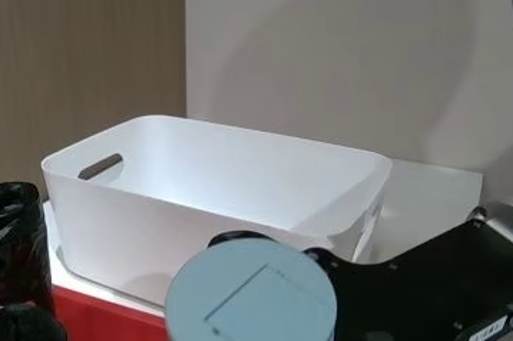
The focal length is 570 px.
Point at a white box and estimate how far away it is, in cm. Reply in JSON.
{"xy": [238, 171], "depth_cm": 64.2}
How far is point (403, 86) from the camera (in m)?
0.81
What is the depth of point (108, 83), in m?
0.78
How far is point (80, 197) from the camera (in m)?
0.50
